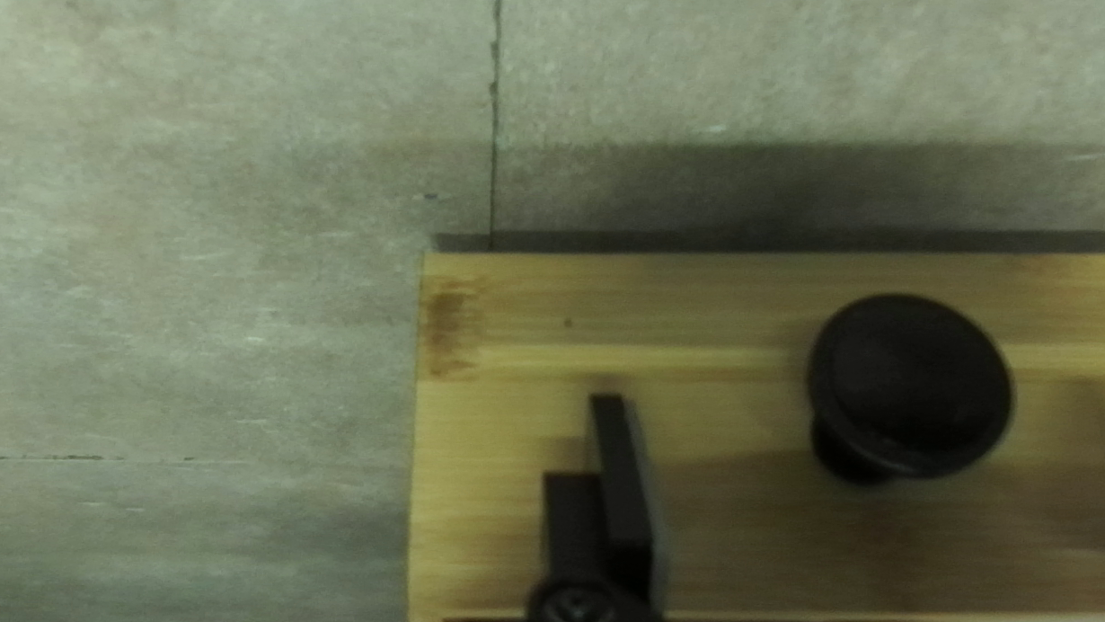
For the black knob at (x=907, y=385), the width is 1.3in.
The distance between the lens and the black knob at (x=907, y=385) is 6.2in.
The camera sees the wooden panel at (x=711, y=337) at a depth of 6.9in.
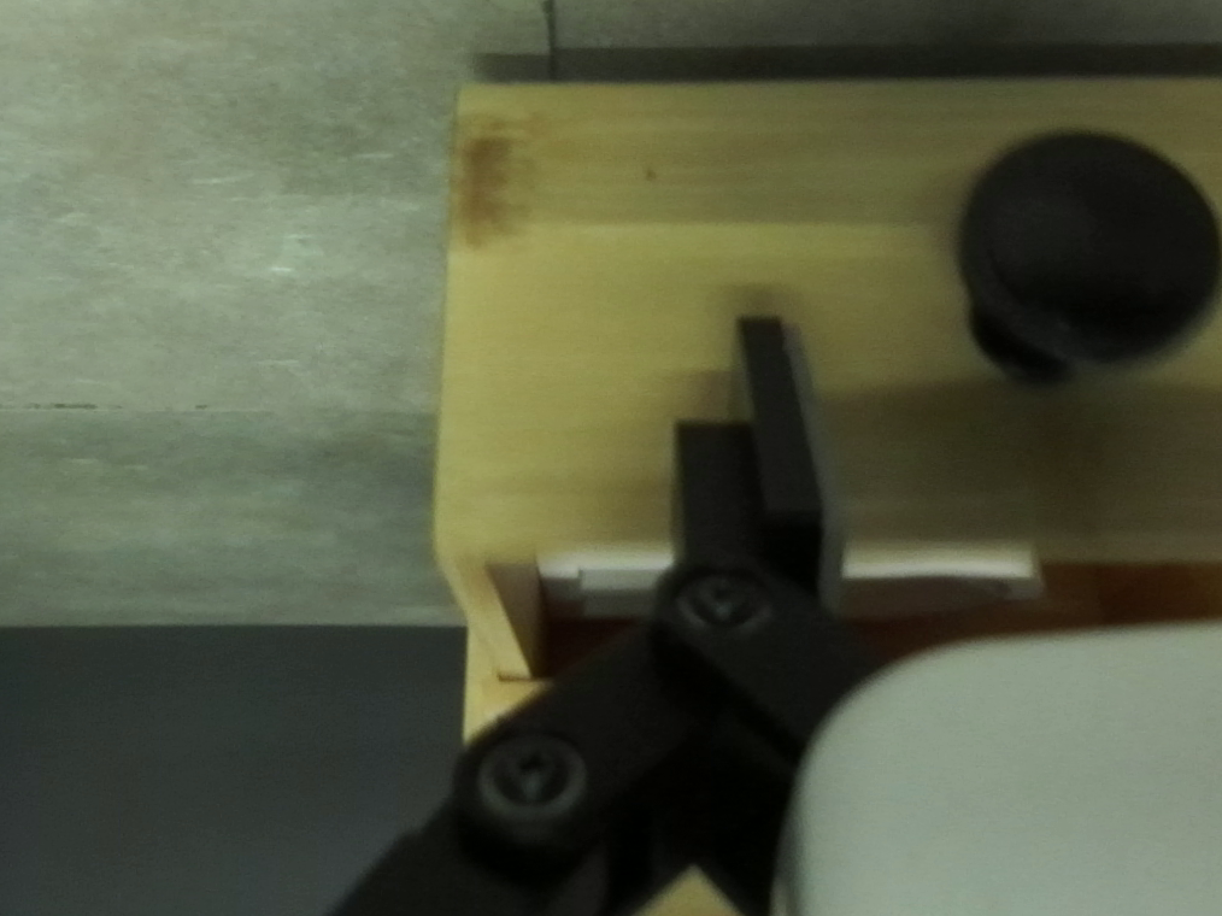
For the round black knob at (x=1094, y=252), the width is 1.3in.
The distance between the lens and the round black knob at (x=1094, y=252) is 6.3in.
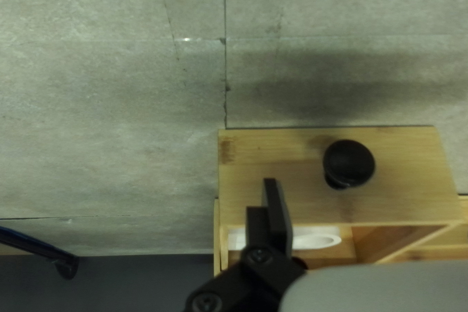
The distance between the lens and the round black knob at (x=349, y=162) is 8.1in.
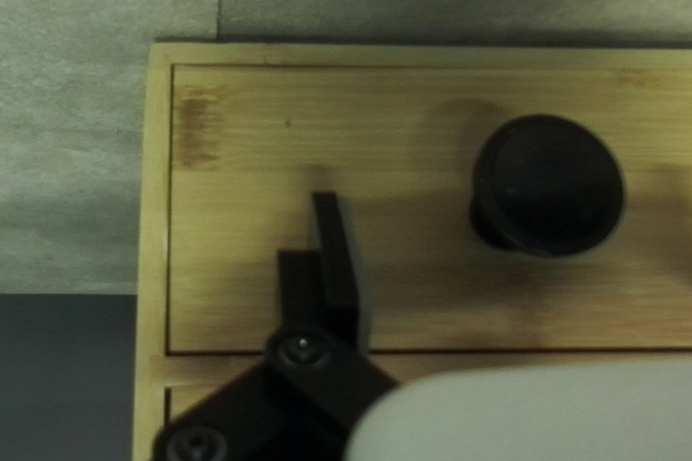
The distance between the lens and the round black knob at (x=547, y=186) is 6.0in.
